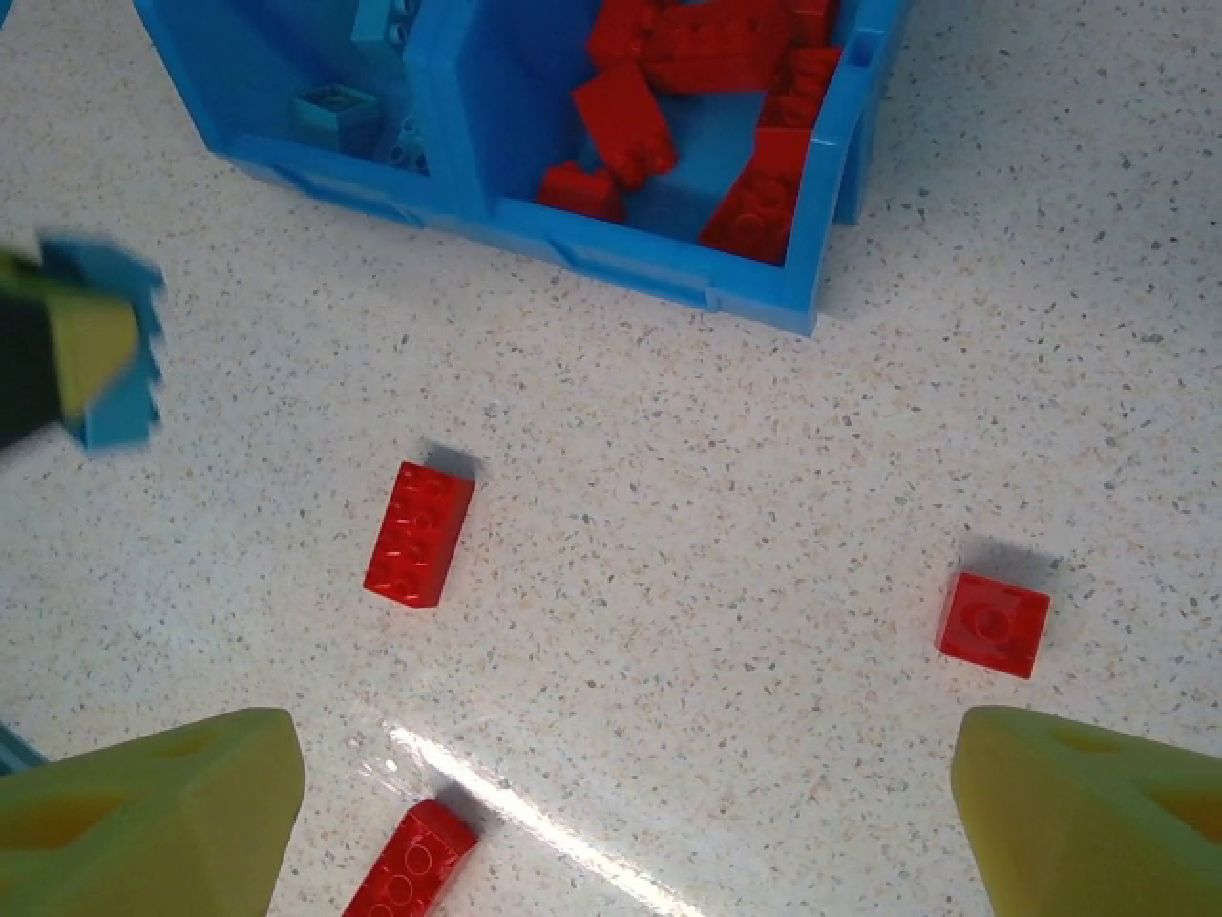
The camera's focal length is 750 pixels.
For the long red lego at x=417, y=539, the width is 1.4 inches.
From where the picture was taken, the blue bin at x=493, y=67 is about 11.3 inches away.
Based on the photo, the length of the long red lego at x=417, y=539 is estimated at 2.4 inches.
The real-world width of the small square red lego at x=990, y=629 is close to 1.3 inches.
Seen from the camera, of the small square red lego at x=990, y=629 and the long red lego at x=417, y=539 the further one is the long red lego.
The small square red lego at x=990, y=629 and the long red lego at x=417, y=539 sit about 9.6 inches from each other.
